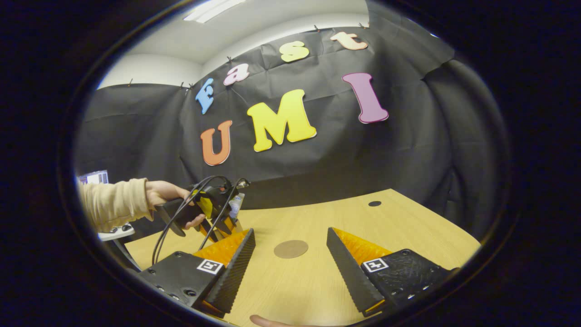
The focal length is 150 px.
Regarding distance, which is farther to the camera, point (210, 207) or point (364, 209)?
point (364, 209)

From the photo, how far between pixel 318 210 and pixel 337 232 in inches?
19.30

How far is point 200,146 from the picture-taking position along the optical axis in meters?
0.94

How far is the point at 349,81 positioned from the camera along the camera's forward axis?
20.17 inches

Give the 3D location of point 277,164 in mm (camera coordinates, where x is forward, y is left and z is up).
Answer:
(728, 70, 19)

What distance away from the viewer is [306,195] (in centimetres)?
70.2

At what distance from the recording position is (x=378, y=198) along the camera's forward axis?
0.53 meters

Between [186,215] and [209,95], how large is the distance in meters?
1.12

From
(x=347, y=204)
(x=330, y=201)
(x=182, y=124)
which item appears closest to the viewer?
(x=347, y=204)

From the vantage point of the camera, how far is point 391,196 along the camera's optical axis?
1.636 ft

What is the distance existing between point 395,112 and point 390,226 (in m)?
0.54

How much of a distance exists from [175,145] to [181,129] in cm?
16.4

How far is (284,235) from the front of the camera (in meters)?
0.43

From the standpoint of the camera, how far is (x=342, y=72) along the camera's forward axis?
555 mm

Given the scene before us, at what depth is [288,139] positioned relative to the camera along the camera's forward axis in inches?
27.59

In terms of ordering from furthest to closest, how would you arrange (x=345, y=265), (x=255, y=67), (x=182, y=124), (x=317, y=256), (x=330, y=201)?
(x=182, y=124) → (x=255, y=67) → (x=330, y=201) → (x=317, y=256) → (x=345, y=265)

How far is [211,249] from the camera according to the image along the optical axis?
9.2cm

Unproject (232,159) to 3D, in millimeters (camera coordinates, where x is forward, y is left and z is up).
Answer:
(830, 358, 58)

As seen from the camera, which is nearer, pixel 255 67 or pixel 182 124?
pixel 255 67

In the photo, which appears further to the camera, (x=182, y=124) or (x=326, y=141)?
(x=182, y=124)

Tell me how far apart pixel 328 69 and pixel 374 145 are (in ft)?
1.69

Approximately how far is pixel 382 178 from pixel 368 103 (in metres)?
0.39

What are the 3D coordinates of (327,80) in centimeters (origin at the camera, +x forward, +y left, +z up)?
(59.7, -18.4, 49.9)
